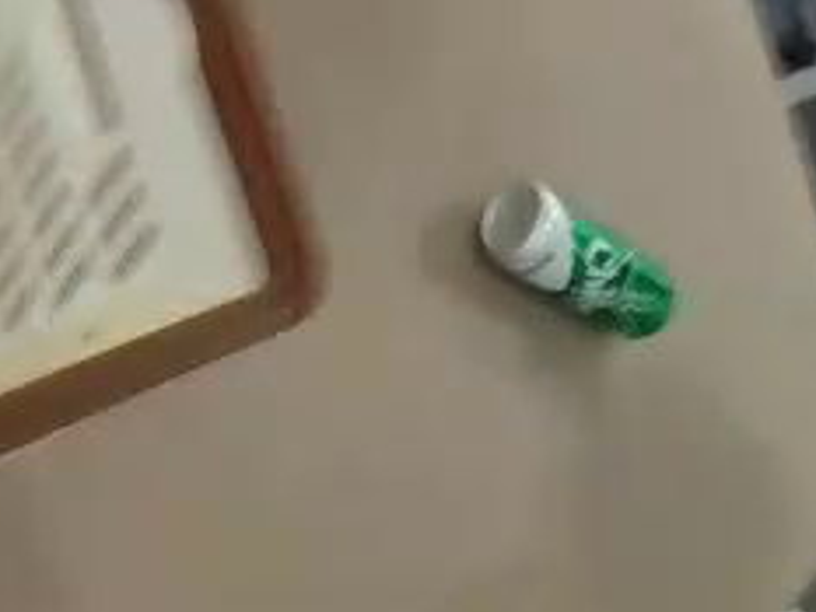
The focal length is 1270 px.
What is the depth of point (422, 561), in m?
0.644
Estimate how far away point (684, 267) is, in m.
0.879
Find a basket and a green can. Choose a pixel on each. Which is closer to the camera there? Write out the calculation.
Basket: pixel (22, 215), depth ≈ 38.9 cm
Green can: pixel (576, 260), depth ≈ 70.9 cm
Compare the depths: 38.9 < 70.9
Closer to the camera: basket
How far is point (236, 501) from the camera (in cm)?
56.0
